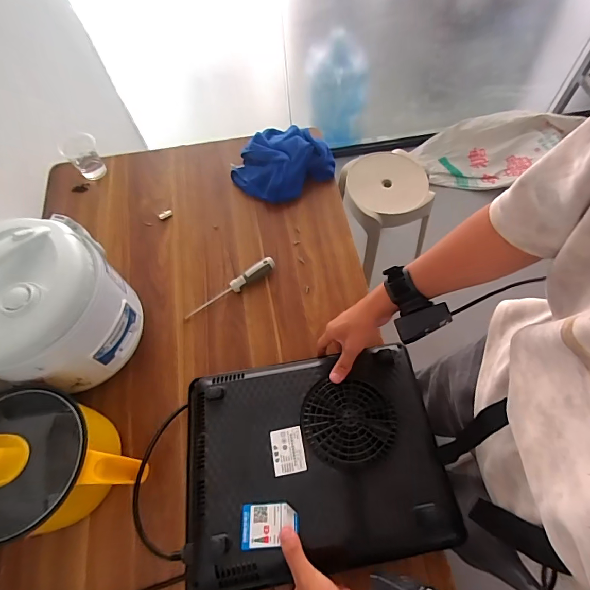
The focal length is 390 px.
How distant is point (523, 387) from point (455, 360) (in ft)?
1.000

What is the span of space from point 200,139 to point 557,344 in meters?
1.765

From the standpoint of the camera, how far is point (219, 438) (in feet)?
1.725

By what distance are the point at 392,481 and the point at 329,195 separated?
0.549 meters

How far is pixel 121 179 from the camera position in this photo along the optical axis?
882 millimetres

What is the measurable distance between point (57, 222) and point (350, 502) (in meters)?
0.535

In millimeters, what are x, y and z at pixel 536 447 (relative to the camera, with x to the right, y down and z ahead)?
(221, 138, 343)

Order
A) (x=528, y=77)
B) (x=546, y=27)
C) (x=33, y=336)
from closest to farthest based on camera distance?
(x=33, y=336)
(x=546, y=27)
(x=528, y=77)

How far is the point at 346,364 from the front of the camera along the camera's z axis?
21.56 inches

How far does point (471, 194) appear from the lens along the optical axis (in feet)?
5.480

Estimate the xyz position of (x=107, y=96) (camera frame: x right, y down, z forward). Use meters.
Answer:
(-0.650, -0.704, 1.385)

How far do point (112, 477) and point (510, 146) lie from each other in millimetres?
1894

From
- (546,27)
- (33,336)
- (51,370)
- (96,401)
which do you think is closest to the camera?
(33,336)

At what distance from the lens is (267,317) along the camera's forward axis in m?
0.698

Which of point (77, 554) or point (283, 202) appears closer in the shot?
point (77, 554)

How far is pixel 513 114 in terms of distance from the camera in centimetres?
164.9

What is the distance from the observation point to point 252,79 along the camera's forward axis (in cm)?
159.7

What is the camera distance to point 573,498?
286 millimetres

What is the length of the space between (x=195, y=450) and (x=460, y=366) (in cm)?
43.7

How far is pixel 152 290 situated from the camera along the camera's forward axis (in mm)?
725

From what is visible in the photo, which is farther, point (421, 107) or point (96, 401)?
point (421, 107)

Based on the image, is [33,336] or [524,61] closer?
[33,336]

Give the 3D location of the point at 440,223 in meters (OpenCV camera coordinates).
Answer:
(0.643, -0.319, 1.642)
